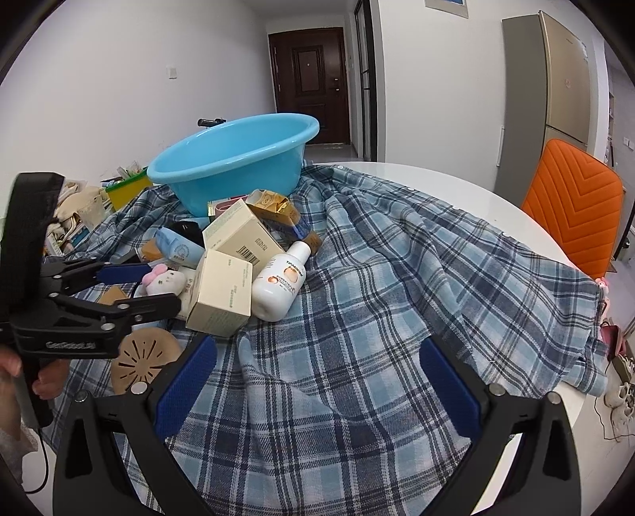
Question: Give a pixel on the white lotion bottle, and its distance along the optical axis in cm. It may not be in the frame, in which case answer 'can't see it'.
Answer: (x=282, y=278), 20.4 centimetres

